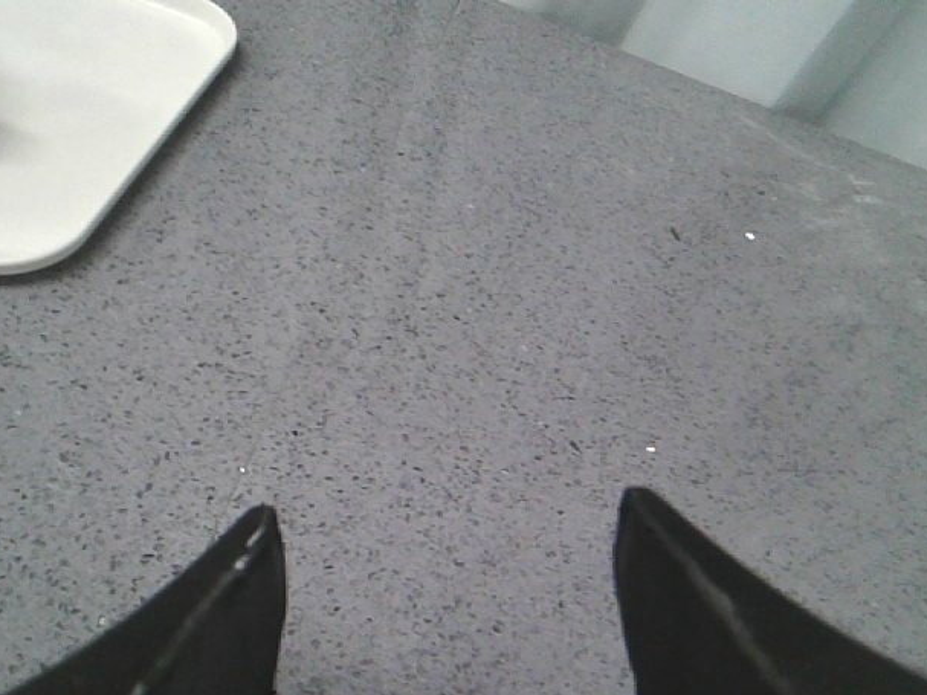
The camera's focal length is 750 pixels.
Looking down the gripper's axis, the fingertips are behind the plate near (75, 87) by 29.1 cm.
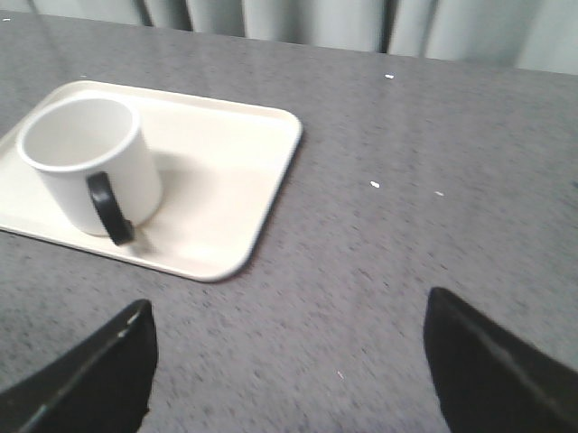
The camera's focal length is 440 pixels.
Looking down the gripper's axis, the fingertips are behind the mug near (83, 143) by 30.4 cm.
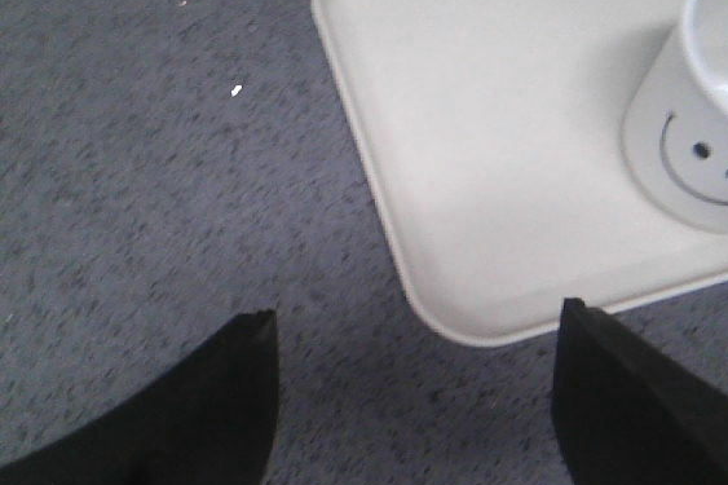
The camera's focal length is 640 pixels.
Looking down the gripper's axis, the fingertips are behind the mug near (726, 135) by 11.8 cm.
